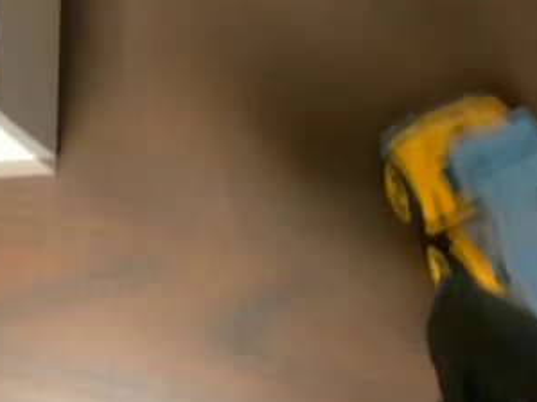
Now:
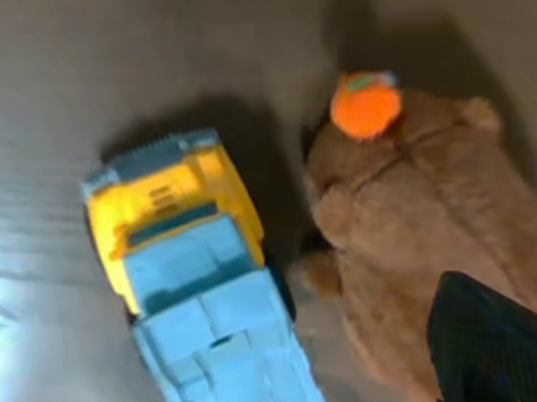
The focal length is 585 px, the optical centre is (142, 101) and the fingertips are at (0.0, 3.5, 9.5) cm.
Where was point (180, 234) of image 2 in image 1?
[489, 136]
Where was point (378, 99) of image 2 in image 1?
out of view
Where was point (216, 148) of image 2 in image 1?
[491, 103]
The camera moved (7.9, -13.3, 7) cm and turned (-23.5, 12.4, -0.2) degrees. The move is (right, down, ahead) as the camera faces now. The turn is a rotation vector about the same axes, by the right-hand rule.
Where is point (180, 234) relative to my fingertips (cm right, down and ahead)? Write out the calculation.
In image 1: (489, 136)
Lens distortion: small
Corrected for the turn = (489, 136) rotated by (23.5, -12.4, 0.2) degrees = (349, -104)
Shift in y = -104 - 234 = -338 px
Pixels from centre = -104 - 101 = -205 px
Depth = (focal length * move down - pixels from centre * move ahead) / shift = (585 * (-13.3) - (-205) * 7) / (-338) = (-7780.5 - (-1435)) / (-338) = -6345.5 / (-338) = 18.8 cm
Right of the camera = (x - centre x) * depth / focal length = (180 - 142) * 18.8 / 585 = 1.2 cm
Down from the camera = (y - centre y) * depth / focal length = (234 - 101) * 18.8 / 585 = 4.3 cm
From the fingertips = (right, down, depth) - fingertips = (1.2, 4.3, 18.8) - (0.0, 3.5, 9.5) = (1.2, 0.8, 9.3) cm
Is that point where the fingertips would close? no
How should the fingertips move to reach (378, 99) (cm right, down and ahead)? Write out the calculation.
In image 1: out of view, so can't triangulate
Depth ~ 20.0 cm
Right of the camera = (x - centre x) * depth / focal length = (378 - 142) * 20.0 / 585 = 8.1 cm
Down from the camera = (y - centre y) * depth / focal length = (99 - 101) * 20.0 / 585 = -0.1 cm
From the fingertips = (right, down, depth) - fingertips = (8.1, -0.1, 20.0) - (0.0, 3.5, 9.5) = (8.1, -3.6, 10.5) cm
Is that point where the fingertips would close? no
